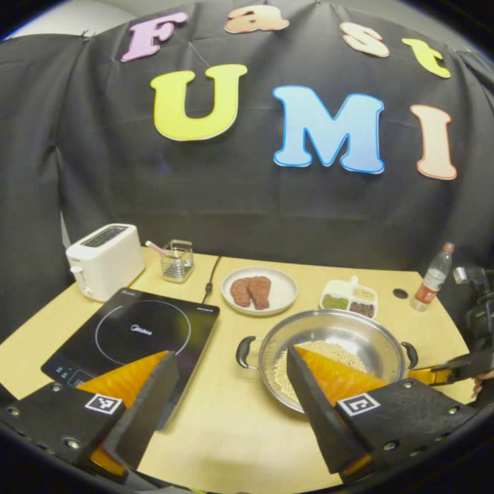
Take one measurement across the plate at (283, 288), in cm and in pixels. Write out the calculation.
Physical size ≈ 21.3 cm
Edge pixels: (222, 291), (297, 291)
Apparent size = 297 - 222 = 75 px
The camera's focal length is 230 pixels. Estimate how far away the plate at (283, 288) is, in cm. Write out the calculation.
Distance = focal length * physical size / apparent size = 230 * 21.3 / 75 = 65.3 cm
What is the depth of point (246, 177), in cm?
74.6
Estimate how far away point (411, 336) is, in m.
0.41
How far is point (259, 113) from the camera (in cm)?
64.0
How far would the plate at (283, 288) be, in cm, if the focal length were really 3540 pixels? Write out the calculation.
Distance = focal length * physical size / apparent size = 3540 * 21.3 / 75 = 1005.4 cm
